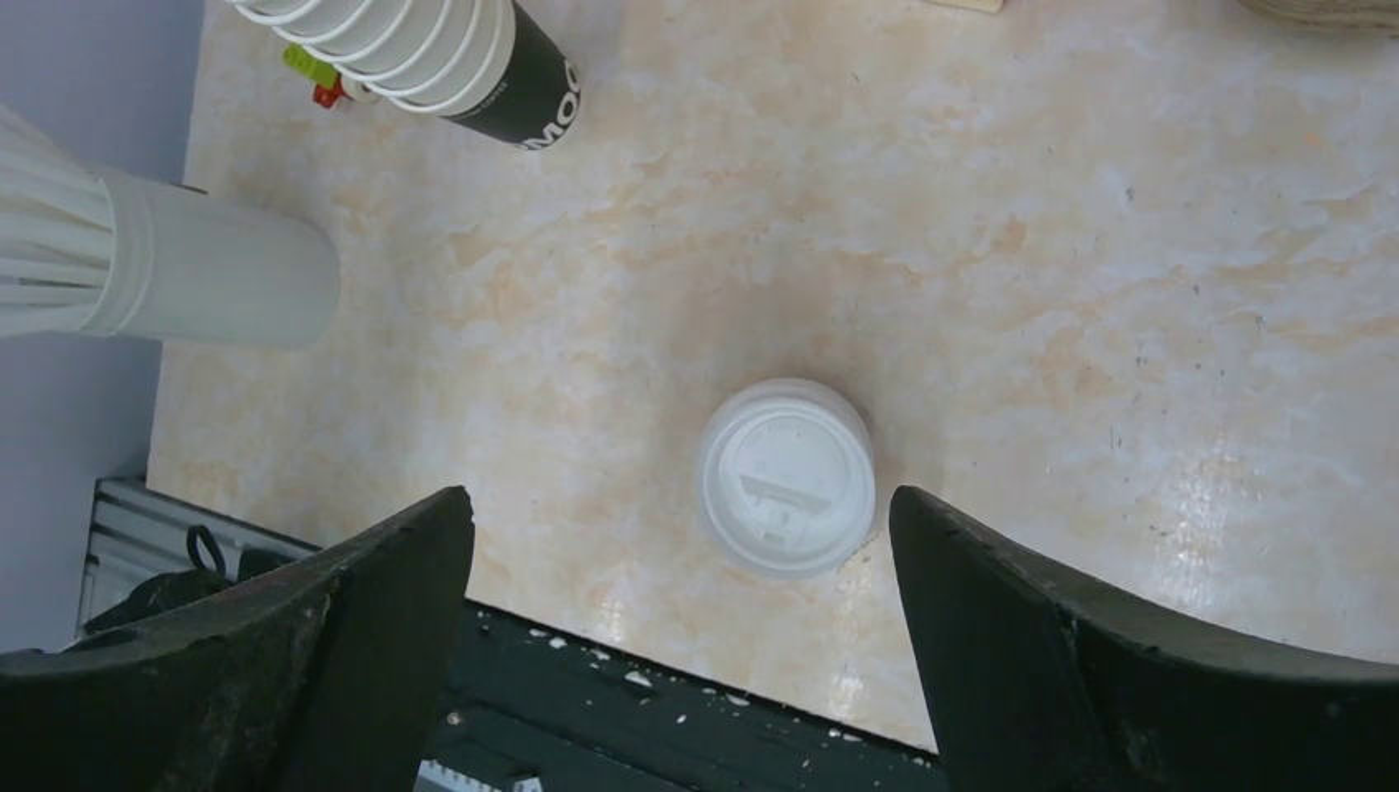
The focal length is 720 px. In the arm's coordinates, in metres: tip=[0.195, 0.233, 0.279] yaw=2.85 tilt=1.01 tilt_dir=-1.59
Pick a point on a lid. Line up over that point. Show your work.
Lid: pixel (789, 466)
Where the gripper would land: (864, 476)
Error right in the picture ≈ -0.038 m
Error up in the picture ≈ 0.005 m
Picture right, in the arm's axes = (cos(yaw), sin(yaw)) = (cos(2.85), sin(2.85)) = (-0.958, 0.287)
Picture up, in the arm's axes = (-sin(yaw), cos(yaw)) = (-0.287, -0.958)
Move = error right * picture right + error up * picture up = -0.038 * (-0.958, 0.287) + 0.005 * (-0.287, -0.958) = (0.035, -0.016) m
New position = tip + move = (0.195, 0.233) + (0.035, -0.016) = (0.230, 0.217) m
Length of the move = sqrt(0.035^2 + (-0.016)^2) = 0.038 m
Lined up before moving (within 0.02 m)? 0.038 >= 0.02, so no
